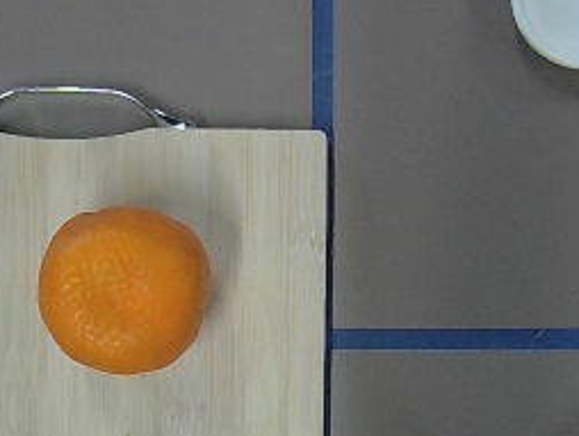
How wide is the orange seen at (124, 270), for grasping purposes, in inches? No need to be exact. 3 inches
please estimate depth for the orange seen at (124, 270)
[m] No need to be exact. 0.41 metres
